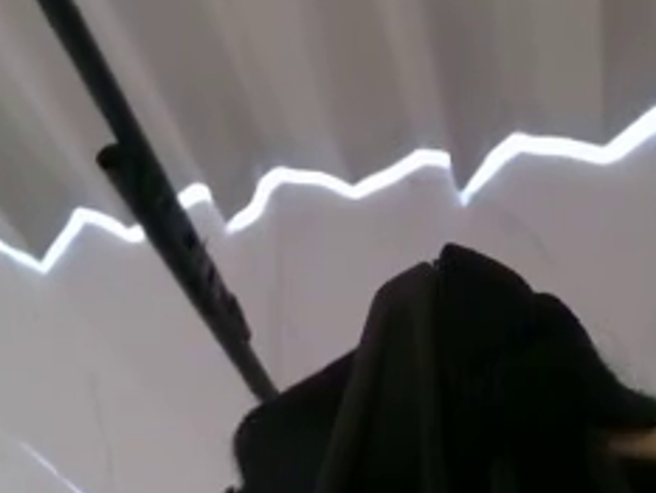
In this image, the spot at [1, 283] is behind the spot at [533, 9] by roughly 0.28 meters.
Looking at the spot at [1, 9] and the spot at [40, 212], the one further back is the spot at [40, 212].
Measured in 3D, the distance from the spot at [426, 71] to the spot at [243, 207] is 0.40 meters.
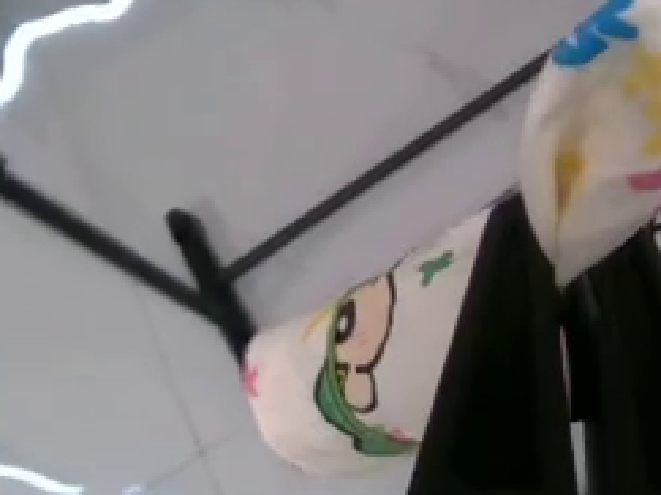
Measured in 3D, the distance from the spot at [341, 148] to the spot at [240, 4] is 0.31 meters.
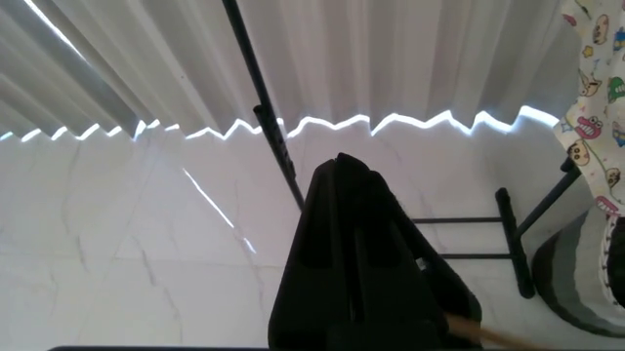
Measured in 3D, the distance from the spot at [563, 287] to the spot at [305, 142] is 1.07 meters.
